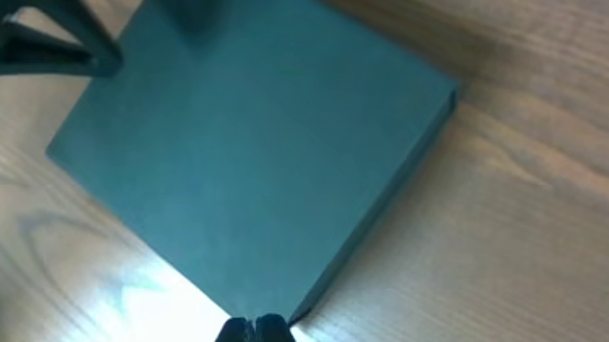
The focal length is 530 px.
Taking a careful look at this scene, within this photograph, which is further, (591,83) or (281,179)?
(591,83)

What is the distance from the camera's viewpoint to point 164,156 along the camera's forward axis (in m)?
0.33

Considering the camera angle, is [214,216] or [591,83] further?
[591,83]

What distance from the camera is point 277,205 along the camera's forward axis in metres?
0.31

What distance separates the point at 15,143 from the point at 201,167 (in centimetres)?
26.0

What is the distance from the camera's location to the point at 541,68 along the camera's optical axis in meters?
0.36

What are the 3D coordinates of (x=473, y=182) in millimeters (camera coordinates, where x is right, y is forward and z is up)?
(112, 368, -7)

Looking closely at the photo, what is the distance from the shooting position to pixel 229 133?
0.32 m

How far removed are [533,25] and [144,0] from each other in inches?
10.23

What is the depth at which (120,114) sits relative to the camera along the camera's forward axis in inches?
13.58

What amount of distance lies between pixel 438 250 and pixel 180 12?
236mm

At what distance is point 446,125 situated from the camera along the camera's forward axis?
374mm

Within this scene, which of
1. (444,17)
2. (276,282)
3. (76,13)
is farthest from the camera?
(444,17)

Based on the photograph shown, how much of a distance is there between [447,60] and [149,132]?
0.21 m

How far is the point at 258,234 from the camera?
1.033ft

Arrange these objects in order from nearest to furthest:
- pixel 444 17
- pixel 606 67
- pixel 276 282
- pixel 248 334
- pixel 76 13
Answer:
pixel 248 334
pixel 76 13
pixel 276 282
pixel 606 67
pixel 444 17

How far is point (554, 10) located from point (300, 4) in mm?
172

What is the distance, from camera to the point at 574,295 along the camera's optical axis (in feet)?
1.15

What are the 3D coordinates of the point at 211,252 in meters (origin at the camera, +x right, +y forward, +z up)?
(-0.058, 0.321, -0.050)

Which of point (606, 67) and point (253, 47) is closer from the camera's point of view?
point (253, 47)

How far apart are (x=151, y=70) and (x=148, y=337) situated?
0.23 metres

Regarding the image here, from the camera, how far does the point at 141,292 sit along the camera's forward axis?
43.1cm

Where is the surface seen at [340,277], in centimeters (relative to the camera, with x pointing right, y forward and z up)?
(2.5, 38.8, -7.7)
